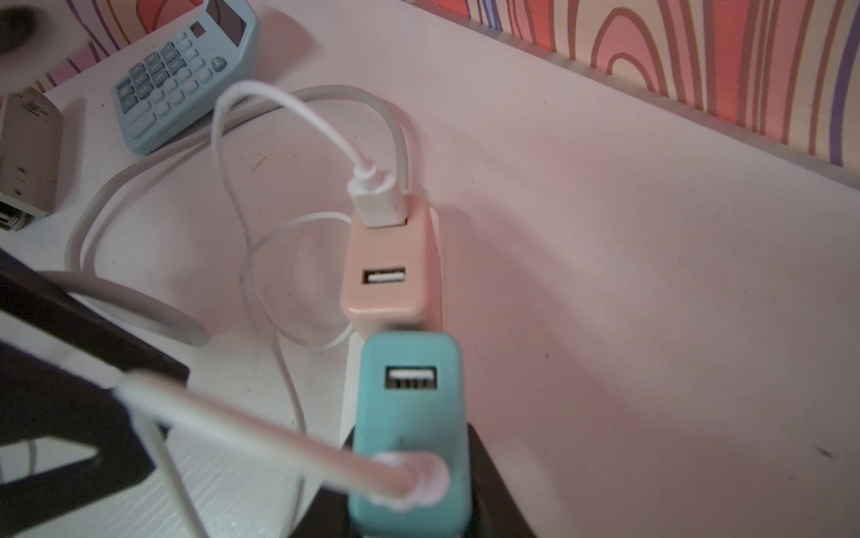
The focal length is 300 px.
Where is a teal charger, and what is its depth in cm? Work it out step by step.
Location: (410, 419)
Endpoints: (354, 434), (467, 434)
Size in the image = 467 - 354 = 113 px
Real size ≈ 2.7 cm
Distance = focal length × real size / size in the image = 300 × 2.7 / 113 = 7.2 cm
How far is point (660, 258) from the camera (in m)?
0.15
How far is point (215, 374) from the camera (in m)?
0.16
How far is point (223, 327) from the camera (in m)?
0.17
